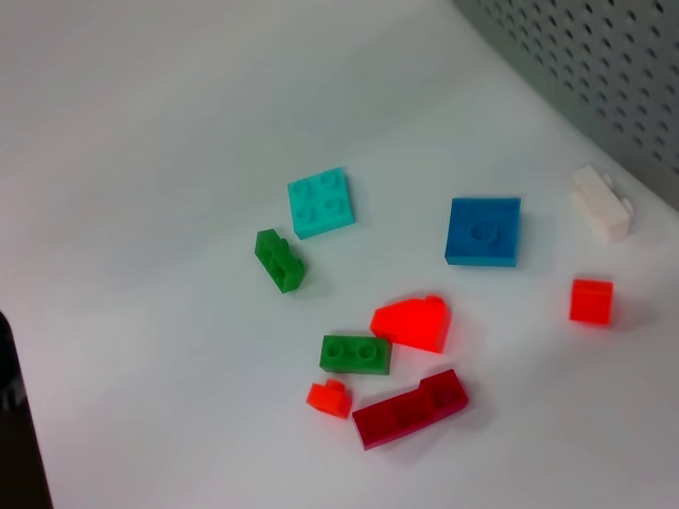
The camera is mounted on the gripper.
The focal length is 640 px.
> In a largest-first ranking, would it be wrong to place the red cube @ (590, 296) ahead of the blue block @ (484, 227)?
yes
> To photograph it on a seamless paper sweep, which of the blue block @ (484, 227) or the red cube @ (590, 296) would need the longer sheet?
the blue block
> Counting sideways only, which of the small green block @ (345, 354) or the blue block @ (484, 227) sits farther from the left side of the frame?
the blue block
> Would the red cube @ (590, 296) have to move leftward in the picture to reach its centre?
yes
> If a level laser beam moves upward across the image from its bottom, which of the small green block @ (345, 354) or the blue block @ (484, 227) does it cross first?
the small green block
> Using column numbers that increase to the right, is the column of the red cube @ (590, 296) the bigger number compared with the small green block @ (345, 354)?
yes
